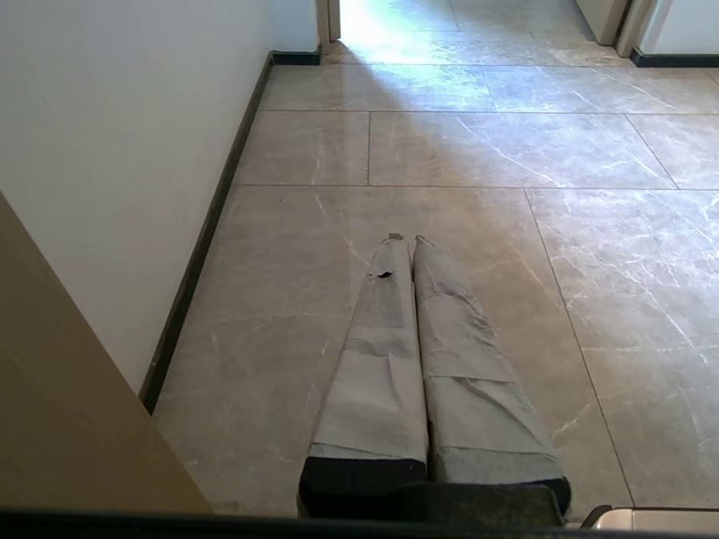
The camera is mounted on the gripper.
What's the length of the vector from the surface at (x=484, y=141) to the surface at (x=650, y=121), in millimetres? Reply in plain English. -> The distance separating the surface at (x=484, y=141) and the surface at (x=650, y=121) is roughly 553 millimetres.
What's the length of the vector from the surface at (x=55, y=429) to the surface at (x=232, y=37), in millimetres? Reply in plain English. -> The distance separating the surface at (x=55, y=429) and the surface at (x=232, y=37) is roughly 1230 millimetres.
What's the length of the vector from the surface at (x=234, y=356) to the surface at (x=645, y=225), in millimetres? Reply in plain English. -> The distance separating the surface at (x=234, y=356) and the surface at (x=645, y=225) is roughly 987 millimetres.
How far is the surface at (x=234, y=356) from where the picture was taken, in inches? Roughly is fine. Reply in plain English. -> The estimated depth of the surface at (x=234, y=356) from the camera is 35 inches.
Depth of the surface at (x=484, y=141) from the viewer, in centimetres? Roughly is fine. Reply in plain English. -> From the lens, the surface at (x=484, y=141) is about 143 centimetres away.
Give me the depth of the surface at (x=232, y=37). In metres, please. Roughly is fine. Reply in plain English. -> Along the camera's viewing axis, the surface at (x=232, y=37) is 1.31 metres out.
